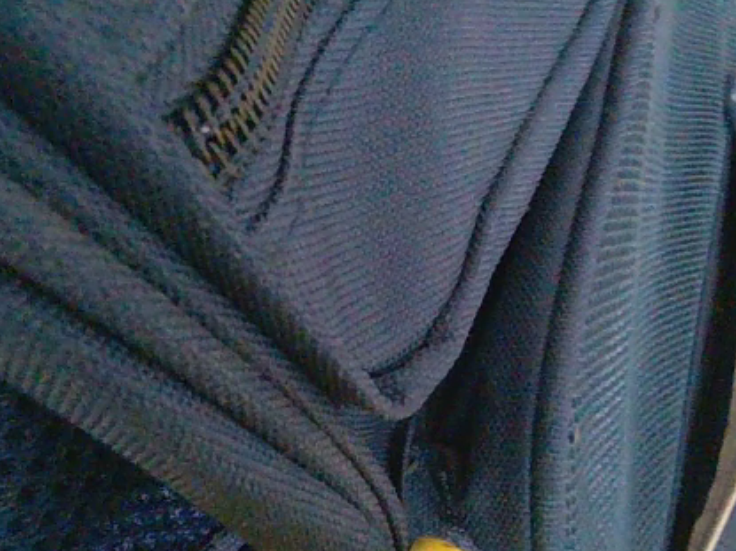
| the spot at pixel [54, 534] compared to the spot at pixel [295, 486], nearer | The spot at pixel [295, 486] |
| the spot at pixel [249, 415] camera distance | 6.8cm |
| distance between the spot at pixel [140, 208] and the spot at pixel [295, 486] | 3.1cm |
| the spot at pixel [140, 208] depth estimate | 6.4cm |
| the spot at pixel [155, 333] camera range | 6.2cm |
| distance between the spot at pixel [54, 534] and the spot at pixel [213, 440] | 4.4cm |
| the spot at pixel [29, 245] depth (from camera) | 5.6cm |
| camera range to the spot at pixel [213, 440] | 6.5cm |
